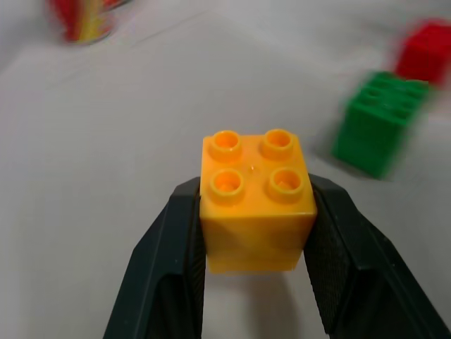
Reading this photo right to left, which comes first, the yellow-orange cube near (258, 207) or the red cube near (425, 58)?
the red cube
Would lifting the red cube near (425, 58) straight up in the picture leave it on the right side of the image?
yes
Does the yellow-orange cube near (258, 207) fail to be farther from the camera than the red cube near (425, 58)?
yes
